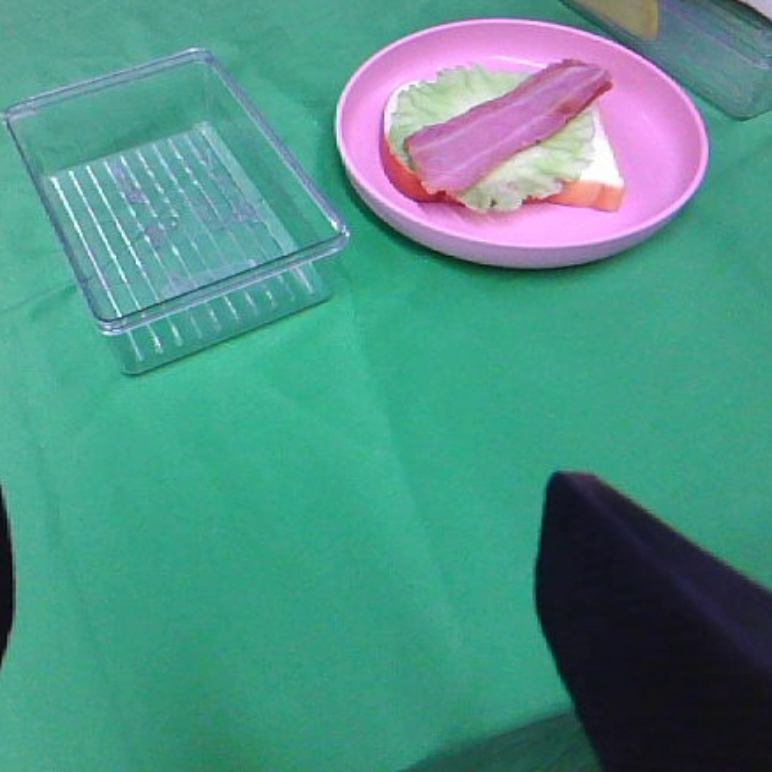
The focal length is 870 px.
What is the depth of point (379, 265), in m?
0.485
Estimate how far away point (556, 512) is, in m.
0.114
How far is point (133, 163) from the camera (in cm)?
54.9
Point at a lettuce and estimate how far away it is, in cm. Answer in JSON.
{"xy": [534, 173], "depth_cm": 49.2}
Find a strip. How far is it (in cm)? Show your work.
Location: (457, 150)
Edges: (416, 173), (608, 77)
Size in the image = √((608 - 416)² + (173 - 77)²) = 215 px
True size ≈ 13.0 cm
Distance from the camera = focal length × true size / size in the image = 870 × 13.0 / 215 = 52.6 cm
